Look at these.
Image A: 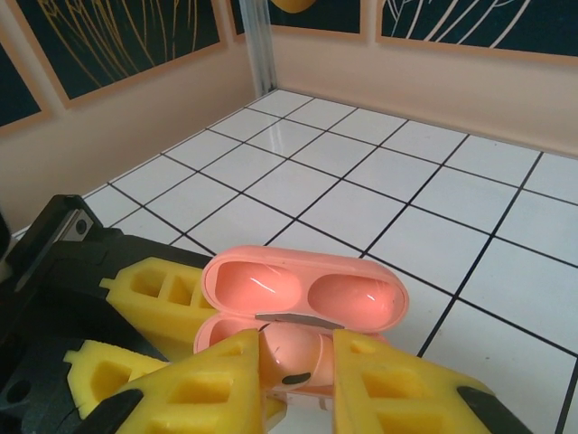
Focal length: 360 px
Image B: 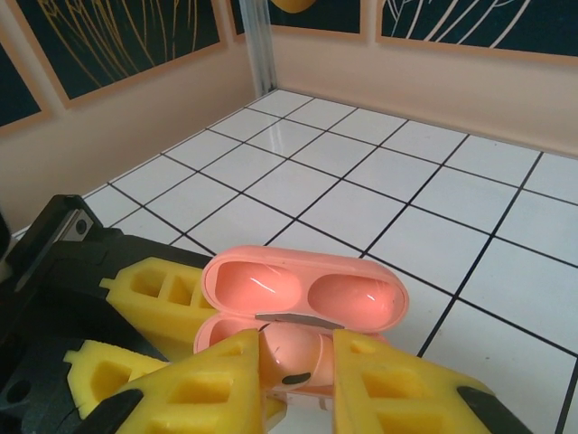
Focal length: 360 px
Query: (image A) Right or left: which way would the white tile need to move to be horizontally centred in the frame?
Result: left
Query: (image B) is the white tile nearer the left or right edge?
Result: right
